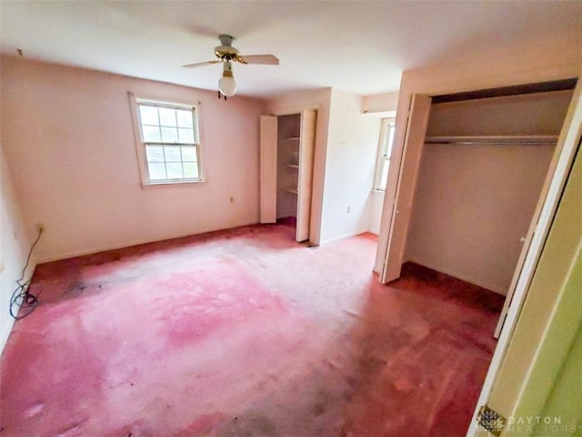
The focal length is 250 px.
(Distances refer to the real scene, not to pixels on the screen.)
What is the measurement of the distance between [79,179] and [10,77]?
1.16 meters

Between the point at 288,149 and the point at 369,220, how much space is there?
7.23 feet

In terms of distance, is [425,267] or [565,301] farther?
[425,267]

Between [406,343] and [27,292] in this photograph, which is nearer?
[406,343]

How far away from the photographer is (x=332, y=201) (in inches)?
153

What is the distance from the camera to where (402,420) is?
145 centimetres

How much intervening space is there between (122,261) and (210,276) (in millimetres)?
1296

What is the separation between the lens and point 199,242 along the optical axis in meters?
3.95

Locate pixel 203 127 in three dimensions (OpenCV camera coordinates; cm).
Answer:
(-142, -146, 397)

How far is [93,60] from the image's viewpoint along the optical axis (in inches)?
102

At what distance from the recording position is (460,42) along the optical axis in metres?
1.86

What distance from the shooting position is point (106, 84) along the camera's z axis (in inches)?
122

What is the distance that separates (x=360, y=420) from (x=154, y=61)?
11.7ft

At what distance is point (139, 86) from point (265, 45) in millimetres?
2234

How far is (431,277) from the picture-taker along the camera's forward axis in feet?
10.2

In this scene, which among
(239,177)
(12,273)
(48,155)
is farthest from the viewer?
(239,177)

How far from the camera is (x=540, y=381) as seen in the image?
46 centimetres

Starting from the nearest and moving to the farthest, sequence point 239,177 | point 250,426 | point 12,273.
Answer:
point 250,426
point 12,273
point 239,177

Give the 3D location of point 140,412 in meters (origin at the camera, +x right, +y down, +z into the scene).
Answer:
(-0.89, 1.15, 1.46)

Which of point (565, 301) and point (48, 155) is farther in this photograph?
point (48, 155)

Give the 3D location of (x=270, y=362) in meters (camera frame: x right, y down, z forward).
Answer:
(-0.15, 1.06, 1.81)

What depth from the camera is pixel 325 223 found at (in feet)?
12.9

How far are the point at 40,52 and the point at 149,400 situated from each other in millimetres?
3266
